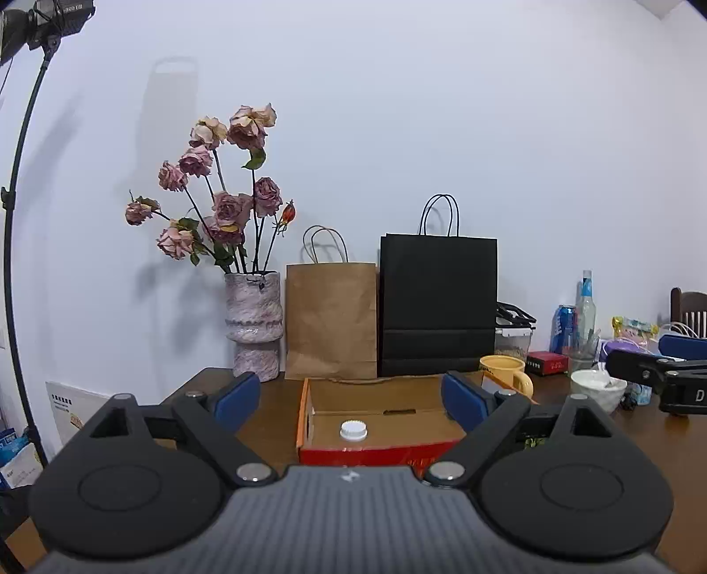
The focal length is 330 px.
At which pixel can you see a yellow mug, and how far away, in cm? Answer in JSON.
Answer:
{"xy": [506, 373], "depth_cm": 56.0}

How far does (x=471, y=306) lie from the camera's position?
2.236ft

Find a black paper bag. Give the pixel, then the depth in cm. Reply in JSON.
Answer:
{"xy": [438, 305], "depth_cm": 68.4}

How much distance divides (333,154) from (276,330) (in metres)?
0.441

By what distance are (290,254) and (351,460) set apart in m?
0.558

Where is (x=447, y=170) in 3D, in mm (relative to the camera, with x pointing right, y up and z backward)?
(241, 312, -766)

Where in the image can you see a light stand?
(8, 248)

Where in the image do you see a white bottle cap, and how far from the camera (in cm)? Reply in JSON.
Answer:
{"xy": [352, 429], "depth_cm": 46.5}

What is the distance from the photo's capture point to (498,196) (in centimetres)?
77.3

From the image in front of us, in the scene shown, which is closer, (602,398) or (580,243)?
(602,398)

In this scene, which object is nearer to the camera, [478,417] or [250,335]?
[478,417]

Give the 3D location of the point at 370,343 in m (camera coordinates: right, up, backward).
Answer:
(0.041, -0.106, -0.714)

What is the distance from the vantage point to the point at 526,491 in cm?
4.8

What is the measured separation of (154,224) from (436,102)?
823mm

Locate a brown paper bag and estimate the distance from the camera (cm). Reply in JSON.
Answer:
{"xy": [332, 320], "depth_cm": 72.7}

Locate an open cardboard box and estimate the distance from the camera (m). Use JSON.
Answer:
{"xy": [389, 395], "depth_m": 0.557}

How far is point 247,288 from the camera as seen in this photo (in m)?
0.660

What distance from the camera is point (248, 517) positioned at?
4.5cm

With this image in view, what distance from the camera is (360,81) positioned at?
2.433 ft

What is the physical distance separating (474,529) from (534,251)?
89.3 centimetres

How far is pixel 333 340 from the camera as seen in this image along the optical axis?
723 millimetres

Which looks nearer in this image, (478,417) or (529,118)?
(478,417)

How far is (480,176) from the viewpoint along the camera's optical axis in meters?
0.768
